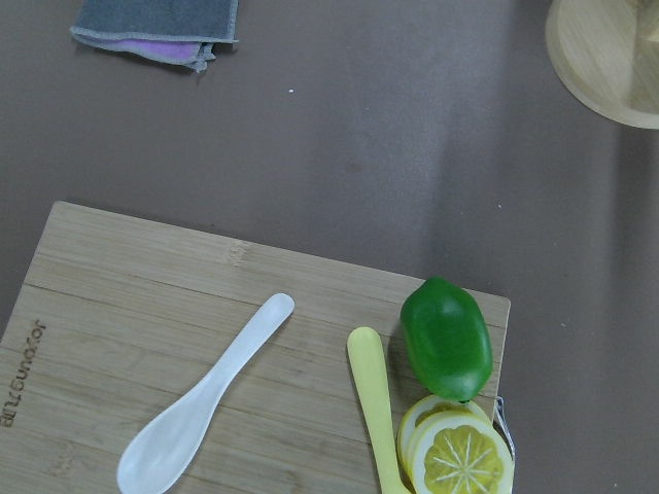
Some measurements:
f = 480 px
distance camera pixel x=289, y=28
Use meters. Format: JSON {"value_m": 0.391}
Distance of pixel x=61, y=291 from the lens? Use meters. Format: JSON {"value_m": 0.331}
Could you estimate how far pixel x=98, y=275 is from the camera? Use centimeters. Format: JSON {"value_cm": 33.3}
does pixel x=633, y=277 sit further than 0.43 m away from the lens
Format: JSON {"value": false}
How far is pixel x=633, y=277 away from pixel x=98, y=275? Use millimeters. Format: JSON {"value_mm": 372}
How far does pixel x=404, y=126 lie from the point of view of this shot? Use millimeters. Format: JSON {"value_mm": 366}
